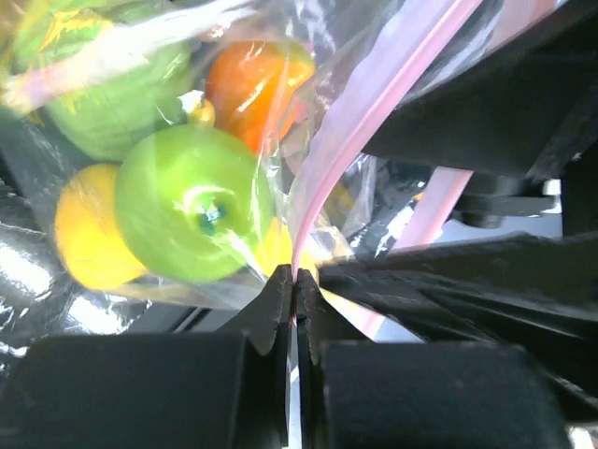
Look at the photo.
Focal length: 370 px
1. Which one is more in the foreground, the spot at 21,427 or the spot at 474,278?
The spot at 21,427
2. How far off is the spot at 405,178 from whoever took this picture? (Unit: millimetres)
386 millimeters
3. Give the depth of the spot at 388,194 relative to the camera. (Unit: millimetres)
389 millimeters
4. Please give distance of the spot at 405,178 from the spot at 541,292. (Unit: millimetres)
330 millimeters
5. Tell which is farther away: the spot at 578,161 or the spot at 541,292.
The spot at 578,161
6. Please tell me the depth of the spot at 581,308 as seen from the camera. (Unit: millimetres)
63 millimeters
